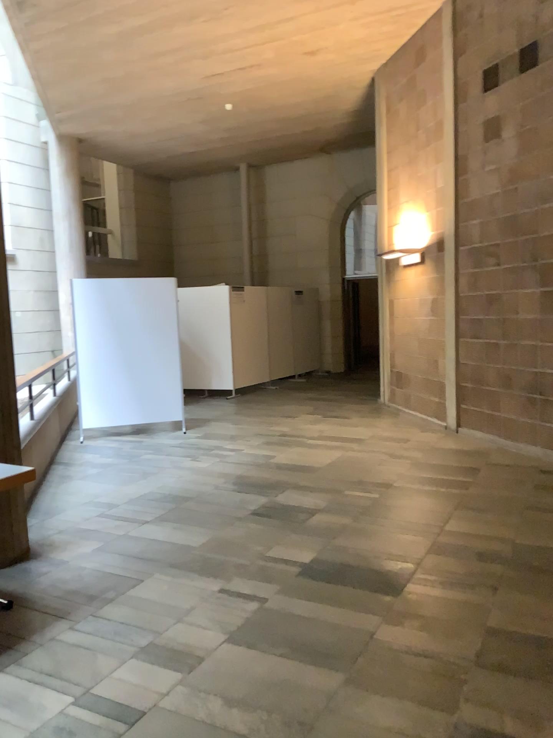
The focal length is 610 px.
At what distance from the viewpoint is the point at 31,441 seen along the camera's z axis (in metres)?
4.28

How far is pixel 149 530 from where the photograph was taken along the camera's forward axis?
418 centimetres

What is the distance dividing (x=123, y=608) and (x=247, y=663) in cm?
84

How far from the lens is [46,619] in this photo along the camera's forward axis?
303 centimetres

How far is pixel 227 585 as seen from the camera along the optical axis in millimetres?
3348

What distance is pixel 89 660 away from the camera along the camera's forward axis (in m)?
2.67

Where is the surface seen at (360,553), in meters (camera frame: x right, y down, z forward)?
(0.50, 1.13, 3.71)

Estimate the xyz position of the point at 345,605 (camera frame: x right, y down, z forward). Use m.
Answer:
(0.34, 1.20, 3.09)

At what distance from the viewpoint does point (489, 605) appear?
10.00ft

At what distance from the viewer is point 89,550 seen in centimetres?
386

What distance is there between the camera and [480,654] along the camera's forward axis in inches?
104

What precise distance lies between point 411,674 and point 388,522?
1731 mm

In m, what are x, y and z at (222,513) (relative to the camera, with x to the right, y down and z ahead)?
(-0.41, 1.07, 4.48)

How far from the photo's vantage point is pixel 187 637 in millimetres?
2830

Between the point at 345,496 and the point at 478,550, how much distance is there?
1.28 metres
